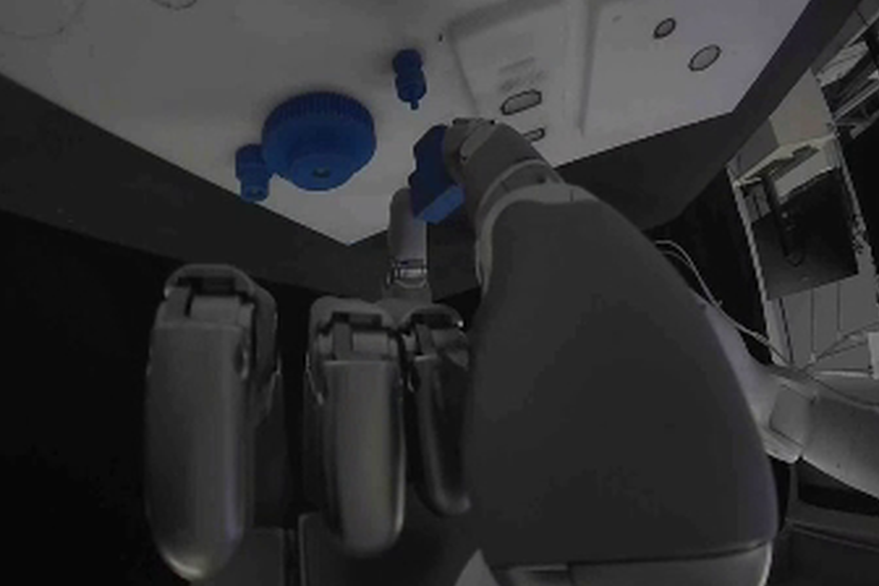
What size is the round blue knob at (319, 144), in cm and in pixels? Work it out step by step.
Physical size ~ 4.8 cm
Edges: (319, 92), (319, 192)
Size in pixels = 192 - 92 = 100 px
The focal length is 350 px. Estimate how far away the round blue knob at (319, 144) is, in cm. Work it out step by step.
Distance from the camera = focal length * physical size / size in pixels = 350 * 4.8 / 100 = 16.8 cm
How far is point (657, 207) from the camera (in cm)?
50.6
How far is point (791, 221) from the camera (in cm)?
117.3
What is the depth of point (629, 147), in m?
0.30
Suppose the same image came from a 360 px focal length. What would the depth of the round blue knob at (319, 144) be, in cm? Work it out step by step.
Distance from the camera = focal length * physical size / size in pixels = 360 * 4.8 / 100 = 17.3 cm
